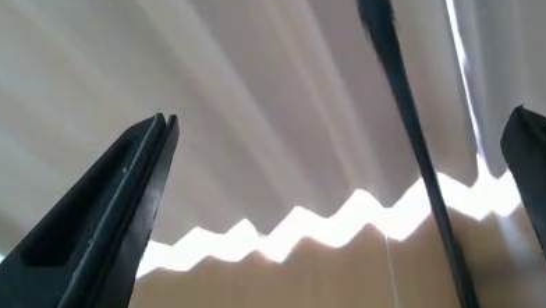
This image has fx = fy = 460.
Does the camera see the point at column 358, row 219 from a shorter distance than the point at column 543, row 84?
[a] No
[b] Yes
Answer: a
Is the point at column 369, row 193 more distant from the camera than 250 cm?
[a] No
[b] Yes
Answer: a
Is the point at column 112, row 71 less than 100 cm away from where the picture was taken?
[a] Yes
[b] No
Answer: a
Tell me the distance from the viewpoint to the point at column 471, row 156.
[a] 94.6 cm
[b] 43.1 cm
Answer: a
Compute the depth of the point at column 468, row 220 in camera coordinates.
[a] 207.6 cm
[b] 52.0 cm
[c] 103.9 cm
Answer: c
